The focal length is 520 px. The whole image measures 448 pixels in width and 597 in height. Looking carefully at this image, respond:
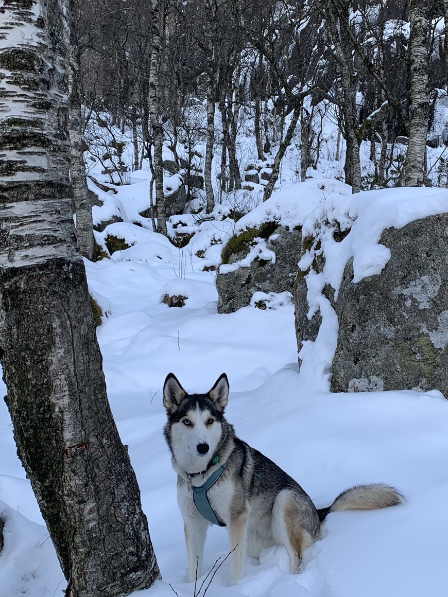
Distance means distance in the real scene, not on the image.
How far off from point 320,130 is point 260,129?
3.45m

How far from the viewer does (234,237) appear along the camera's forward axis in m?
9.58

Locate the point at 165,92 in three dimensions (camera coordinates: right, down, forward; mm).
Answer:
(-2393, -8622, 23395)

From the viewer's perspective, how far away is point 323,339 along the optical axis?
521 centimetres

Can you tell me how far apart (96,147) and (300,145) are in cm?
1032

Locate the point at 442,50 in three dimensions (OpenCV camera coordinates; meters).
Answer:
(9.57, -10.75, 23.20)

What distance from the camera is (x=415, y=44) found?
8.07 meters

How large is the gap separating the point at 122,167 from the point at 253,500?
24084mm

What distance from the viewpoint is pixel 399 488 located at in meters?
3.31

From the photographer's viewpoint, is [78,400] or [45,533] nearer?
[78,400]

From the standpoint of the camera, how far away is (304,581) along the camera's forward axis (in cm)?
283

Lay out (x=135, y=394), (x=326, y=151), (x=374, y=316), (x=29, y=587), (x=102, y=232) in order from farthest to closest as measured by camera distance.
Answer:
(x=326, y=151) > (x=102, y=232) > (x=135, y=394) > (x=374, y=316) > (x=29, y=587)

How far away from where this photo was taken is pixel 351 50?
16.1 metres

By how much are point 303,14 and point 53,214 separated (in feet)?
75.3

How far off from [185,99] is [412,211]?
25074 millimetres

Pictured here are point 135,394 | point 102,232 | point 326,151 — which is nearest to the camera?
point 135,394

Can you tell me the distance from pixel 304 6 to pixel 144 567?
22.8 m

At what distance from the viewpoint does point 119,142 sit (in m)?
29.2

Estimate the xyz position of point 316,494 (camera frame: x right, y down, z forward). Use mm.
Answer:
(718, 1521, 3845)

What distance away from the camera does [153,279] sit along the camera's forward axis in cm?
1292

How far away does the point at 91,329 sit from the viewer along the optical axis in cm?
210

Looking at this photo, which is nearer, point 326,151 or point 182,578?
point 182,578
